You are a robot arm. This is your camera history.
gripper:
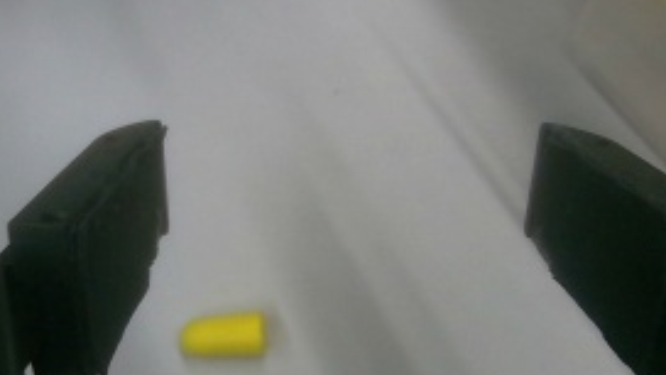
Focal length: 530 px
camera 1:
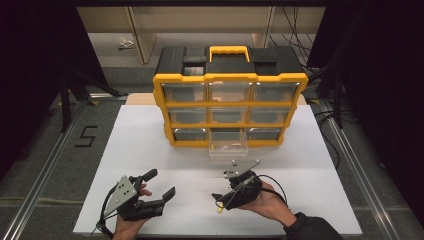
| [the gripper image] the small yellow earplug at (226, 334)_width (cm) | 1 |
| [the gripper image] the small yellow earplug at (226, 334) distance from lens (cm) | 15 |
